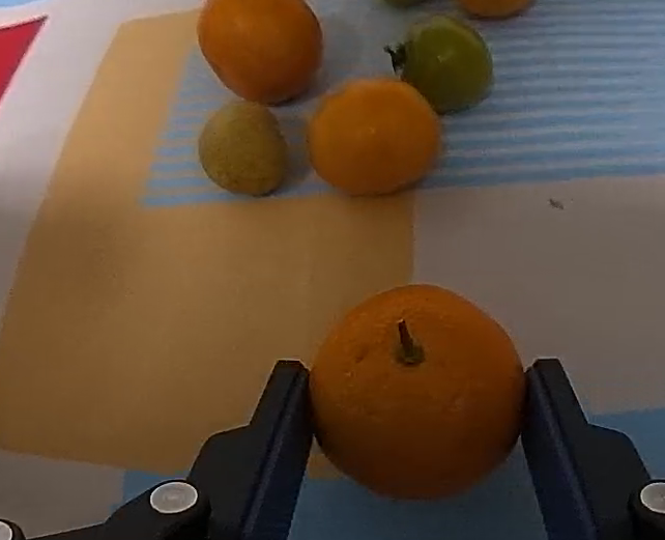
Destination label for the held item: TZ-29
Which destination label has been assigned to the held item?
TZ-29
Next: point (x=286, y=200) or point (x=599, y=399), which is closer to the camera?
point (x=599, y=399)
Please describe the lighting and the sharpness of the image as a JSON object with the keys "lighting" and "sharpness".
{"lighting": "dim", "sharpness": "slightly soft"}
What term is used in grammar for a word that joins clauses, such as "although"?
A conjunction
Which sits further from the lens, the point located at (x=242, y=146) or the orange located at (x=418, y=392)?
point located at (x=242, y=146)
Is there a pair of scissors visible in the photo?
No, there is not.
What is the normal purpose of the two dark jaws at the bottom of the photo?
They are normally used to grip and hold objects.
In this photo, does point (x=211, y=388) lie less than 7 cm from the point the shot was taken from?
no
